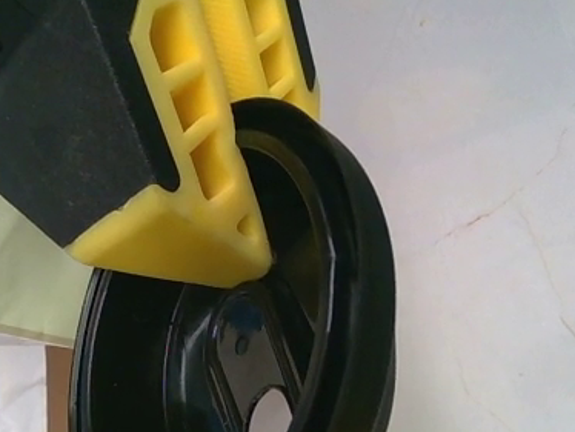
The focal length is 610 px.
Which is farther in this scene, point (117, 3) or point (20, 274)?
point (20, 274)

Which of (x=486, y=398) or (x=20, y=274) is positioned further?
(x=486, y=398)

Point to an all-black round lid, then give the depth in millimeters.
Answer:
(340, 272), 86 millimeters

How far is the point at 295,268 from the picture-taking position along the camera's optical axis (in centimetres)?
11.9

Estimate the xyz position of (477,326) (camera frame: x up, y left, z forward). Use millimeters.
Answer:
(-66, -111, 370)

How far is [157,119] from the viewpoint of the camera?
97mm

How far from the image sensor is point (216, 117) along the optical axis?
109 millimetres

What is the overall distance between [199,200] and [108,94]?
0.077 ft

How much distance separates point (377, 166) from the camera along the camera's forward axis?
45.1 cm

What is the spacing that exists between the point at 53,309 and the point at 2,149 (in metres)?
0.177

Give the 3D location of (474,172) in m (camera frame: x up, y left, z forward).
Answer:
(0.027, -0.118, 0.405)

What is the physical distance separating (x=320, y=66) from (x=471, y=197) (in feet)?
0.602

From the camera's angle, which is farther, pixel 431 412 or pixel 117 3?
pixel 431 412

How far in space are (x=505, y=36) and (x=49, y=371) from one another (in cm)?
45.4

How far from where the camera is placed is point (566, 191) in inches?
14.52

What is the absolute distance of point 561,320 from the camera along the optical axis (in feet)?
1.136

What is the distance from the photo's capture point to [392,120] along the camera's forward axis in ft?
1.495

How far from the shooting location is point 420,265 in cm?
40.5
